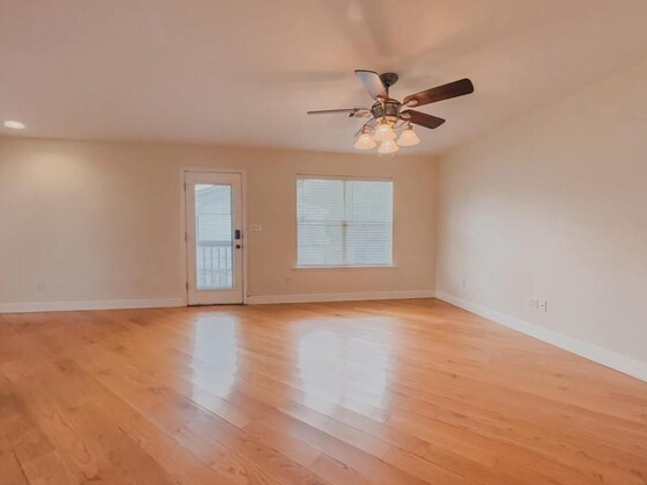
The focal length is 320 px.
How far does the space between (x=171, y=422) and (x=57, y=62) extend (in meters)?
2.71

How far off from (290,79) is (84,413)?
110 inches

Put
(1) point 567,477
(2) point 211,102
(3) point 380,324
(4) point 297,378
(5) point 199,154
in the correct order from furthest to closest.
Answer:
(5) point 199,154
(3) point 380,324
(2) point 211,102
(4) point 297,378
(1) point 567,477

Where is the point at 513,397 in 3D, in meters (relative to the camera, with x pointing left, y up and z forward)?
(-1.33, -1.09, 2.24)

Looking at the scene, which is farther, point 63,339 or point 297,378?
point 63,339

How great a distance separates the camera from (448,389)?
235 centimetres

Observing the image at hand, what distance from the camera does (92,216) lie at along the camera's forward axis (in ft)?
15.0

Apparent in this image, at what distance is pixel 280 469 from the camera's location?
154 cm

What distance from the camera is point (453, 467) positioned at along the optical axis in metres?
1.57

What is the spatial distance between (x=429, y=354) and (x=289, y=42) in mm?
2802

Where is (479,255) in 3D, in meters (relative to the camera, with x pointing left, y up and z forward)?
(-2.14, -0.19, 4.45)

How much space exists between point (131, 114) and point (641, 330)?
16.8ft

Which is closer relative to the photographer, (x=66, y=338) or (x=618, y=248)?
(x=618, y=248)

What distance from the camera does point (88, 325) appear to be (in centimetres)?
382

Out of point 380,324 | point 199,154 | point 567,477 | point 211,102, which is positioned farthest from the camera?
point 199,154

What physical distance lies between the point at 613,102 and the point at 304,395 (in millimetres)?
3413

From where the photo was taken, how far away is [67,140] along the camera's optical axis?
451 centimetres

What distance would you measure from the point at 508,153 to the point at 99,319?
5.43m

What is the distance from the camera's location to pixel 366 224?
17.7ft

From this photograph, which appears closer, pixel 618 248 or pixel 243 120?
pixel 618 248

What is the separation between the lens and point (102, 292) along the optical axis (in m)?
4.63

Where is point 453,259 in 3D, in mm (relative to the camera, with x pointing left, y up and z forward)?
(-2035, -268, 5054)

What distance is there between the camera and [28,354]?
2.93 meters
